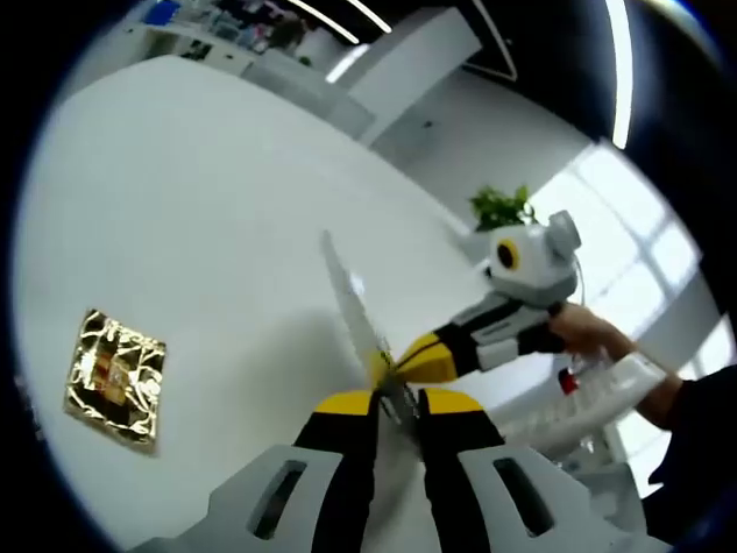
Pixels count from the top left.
Measured in 3D, the distance from the potted plant @ column 501, row 207 to point column 529, row 419 is 90.6 cm.
From the viewpoint of this photo, the potted plant @ column 501, row 207 is 84.2 cm away.
In camera coordinates, point column 363, row 140 has a depth of 253.0 cm.
Point column 443, row 340 lies at roughly 19.6 cm from the camera.
Weighing point column 424, row 104 against point column 199, row 363 for camera distance, the nearer is point column 199, row 363.
The camera sees point column 211, row 296 at a depth of 14.4 cm.
